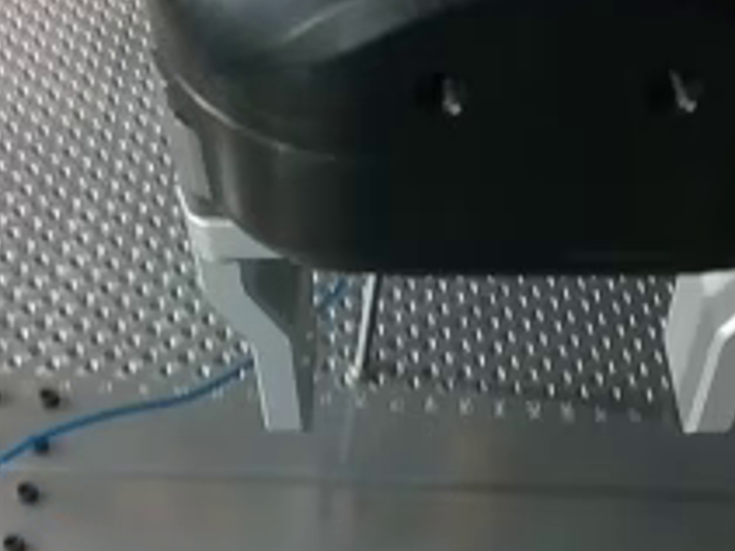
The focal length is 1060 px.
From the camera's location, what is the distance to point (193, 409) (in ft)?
1.890

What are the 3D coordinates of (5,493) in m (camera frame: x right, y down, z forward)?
(-0.179, 0.108, 0.528)

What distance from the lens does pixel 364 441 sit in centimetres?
57.2

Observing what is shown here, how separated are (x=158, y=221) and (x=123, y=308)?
76 mm

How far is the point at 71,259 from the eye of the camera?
0.645 metres

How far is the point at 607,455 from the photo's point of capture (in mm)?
581

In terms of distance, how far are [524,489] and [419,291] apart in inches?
5.99

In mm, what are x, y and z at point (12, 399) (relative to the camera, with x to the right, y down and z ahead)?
(-188, 66, 569)

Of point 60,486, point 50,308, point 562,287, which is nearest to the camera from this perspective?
point 60,486

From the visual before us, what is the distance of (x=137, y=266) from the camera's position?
0.646 m

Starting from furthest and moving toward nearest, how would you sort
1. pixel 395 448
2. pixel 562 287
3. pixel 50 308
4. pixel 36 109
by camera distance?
pixel 36 109 > pixel 562 287 > pixel 50 308 > pixel 395 448

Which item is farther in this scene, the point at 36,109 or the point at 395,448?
the point at 36,109

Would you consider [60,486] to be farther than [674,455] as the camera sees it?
No

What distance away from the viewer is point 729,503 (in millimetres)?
566

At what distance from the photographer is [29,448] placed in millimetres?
546

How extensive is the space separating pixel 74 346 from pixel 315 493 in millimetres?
163

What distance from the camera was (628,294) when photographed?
673mm

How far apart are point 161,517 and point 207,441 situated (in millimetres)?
51

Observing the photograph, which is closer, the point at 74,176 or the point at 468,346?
the point at 468,346

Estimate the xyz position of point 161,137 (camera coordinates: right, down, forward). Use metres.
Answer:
(-0.139, -0.093, 0.735)

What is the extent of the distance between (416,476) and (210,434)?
0.112 m

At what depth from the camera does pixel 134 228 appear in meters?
0.670

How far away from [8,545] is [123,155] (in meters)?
0.295
